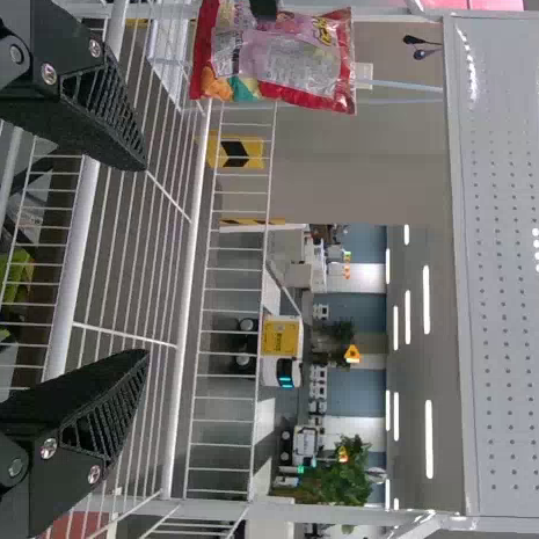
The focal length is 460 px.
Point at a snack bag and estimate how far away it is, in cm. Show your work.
Position in the image: (293, 58)
Edges: (195, 40), (352, 55)
Span in the image = sqrt((352 - 195)**2 + (55 - 40)**2) = 158 px
True span ~ 21.1 cm
Distance from the camera = focal length * true span / span in the image = 460 * 21.1 / 158 = 61.4 cm
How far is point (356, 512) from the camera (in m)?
0.506
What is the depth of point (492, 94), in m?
0.642
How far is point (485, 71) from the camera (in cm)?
65.2
